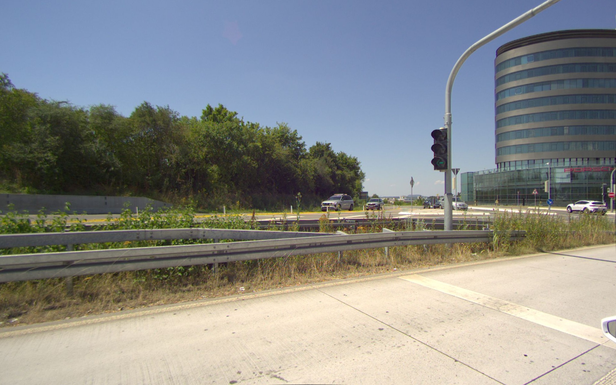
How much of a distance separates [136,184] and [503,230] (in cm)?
2382

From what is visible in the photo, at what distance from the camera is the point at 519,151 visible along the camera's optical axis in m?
78.1

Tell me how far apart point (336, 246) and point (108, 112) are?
22979mm

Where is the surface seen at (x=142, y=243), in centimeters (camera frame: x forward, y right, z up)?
(537, -286, -80)

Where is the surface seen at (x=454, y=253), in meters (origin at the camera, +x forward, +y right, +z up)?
(7.85, 3.59, -1.40)

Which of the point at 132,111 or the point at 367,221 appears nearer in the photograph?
the point at 367,221

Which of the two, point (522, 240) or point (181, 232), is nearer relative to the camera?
point (181, 232)

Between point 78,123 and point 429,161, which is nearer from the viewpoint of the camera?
point 429,161

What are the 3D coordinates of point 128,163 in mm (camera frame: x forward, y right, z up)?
(23722, -13644, 2286)

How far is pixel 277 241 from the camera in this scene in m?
5.65

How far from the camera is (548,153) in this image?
247 feet

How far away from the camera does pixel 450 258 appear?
757 centimetres

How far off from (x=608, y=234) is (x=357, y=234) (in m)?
11.9

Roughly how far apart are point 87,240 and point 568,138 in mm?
95904

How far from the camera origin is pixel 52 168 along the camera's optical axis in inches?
729

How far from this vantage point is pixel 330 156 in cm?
5183

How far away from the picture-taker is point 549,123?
246ft

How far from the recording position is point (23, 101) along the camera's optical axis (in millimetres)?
19762

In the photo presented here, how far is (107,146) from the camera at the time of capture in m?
23.0

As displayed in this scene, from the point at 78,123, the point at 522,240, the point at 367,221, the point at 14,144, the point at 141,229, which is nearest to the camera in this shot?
the point at 141,229

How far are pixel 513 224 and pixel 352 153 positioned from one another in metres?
55.6

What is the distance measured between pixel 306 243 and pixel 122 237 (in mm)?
3034

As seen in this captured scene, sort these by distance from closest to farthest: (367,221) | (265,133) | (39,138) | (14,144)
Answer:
(367,221), (14,144), (39,138), (265,133)
